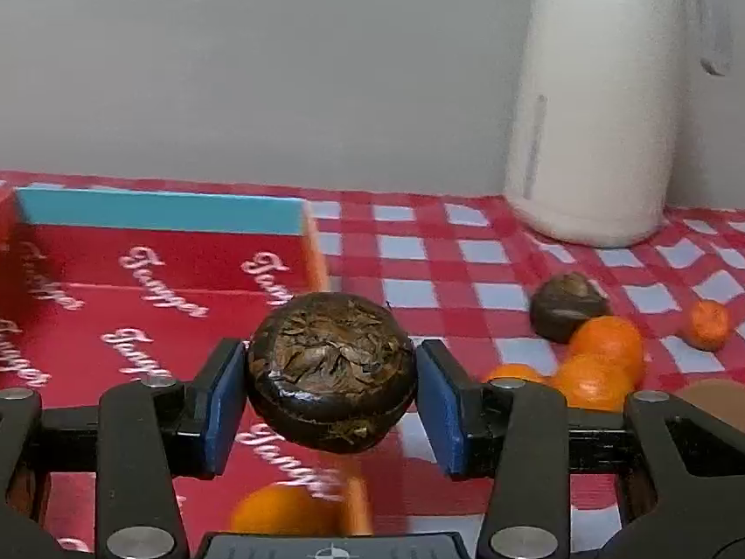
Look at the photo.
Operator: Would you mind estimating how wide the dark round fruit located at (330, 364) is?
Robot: 3.4 centimetres
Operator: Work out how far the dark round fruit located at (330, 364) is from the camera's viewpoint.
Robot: 12.6 centimetres
